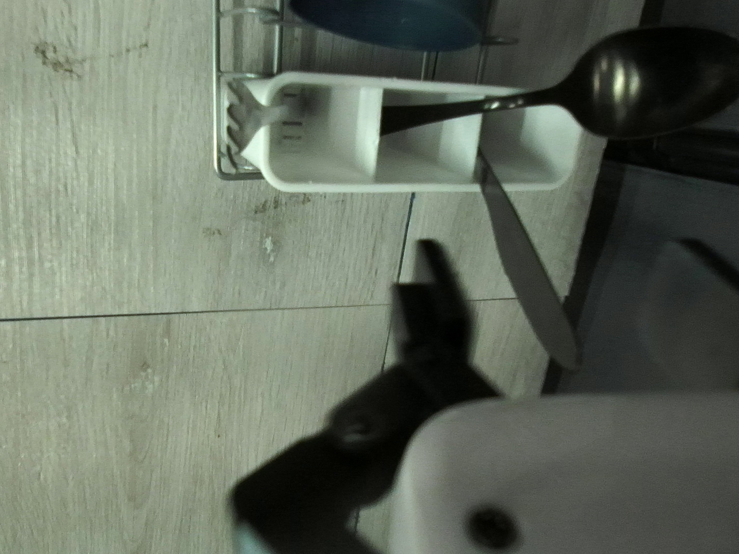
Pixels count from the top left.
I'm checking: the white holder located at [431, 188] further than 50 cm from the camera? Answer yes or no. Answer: no
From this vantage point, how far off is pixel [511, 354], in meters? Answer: about 0.454 m
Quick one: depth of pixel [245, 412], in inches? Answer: about 14.2 in
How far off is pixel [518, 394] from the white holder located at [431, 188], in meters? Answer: about 0.284 m
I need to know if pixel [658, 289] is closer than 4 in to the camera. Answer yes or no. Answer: no
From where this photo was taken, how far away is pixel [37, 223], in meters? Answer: about 0.269 m
